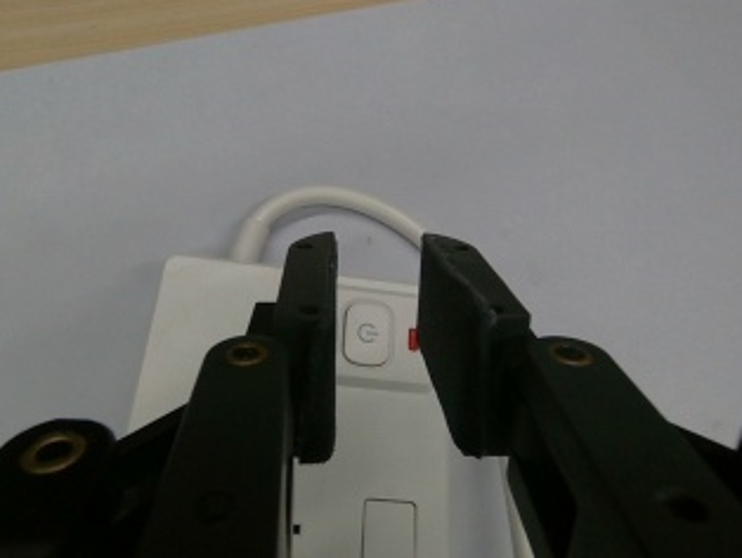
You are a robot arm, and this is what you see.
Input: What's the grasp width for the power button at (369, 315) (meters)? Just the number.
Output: 0.013
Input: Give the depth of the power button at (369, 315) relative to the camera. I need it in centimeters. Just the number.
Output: 15.2
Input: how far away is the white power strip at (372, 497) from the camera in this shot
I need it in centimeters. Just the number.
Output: 13.6
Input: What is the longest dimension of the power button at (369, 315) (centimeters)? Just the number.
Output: 1.9
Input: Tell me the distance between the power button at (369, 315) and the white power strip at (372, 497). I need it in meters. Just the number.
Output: 0.050
